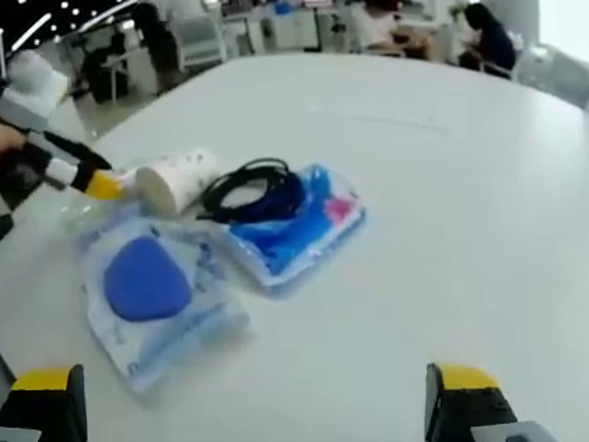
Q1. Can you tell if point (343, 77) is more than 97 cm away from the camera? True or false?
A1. False

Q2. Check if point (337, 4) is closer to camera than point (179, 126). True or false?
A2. False

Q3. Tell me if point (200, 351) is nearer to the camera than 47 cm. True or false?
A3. True

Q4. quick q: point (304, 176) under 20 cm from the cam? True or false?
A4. False

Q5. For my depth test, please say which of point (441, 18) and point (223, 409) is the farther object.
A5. Point (441, 18)

